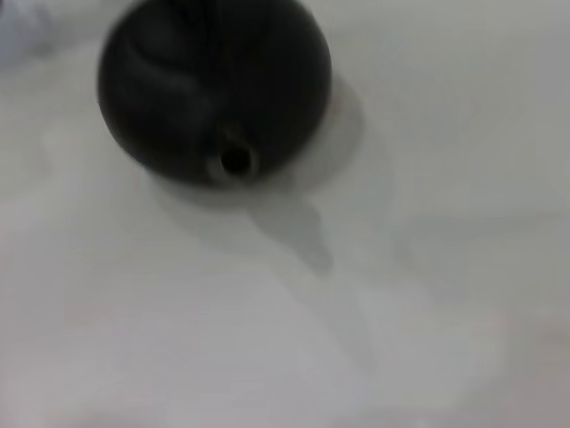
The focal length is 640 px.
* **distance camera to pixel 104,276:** 330 mm
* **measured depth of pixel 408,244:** 321 mm
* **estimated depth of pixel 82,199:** 361 mm
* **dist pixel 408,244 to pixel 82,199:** 182 mm
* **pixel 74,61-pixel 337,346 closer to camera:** Pixel 337,346
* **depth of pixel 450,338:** 290 mm
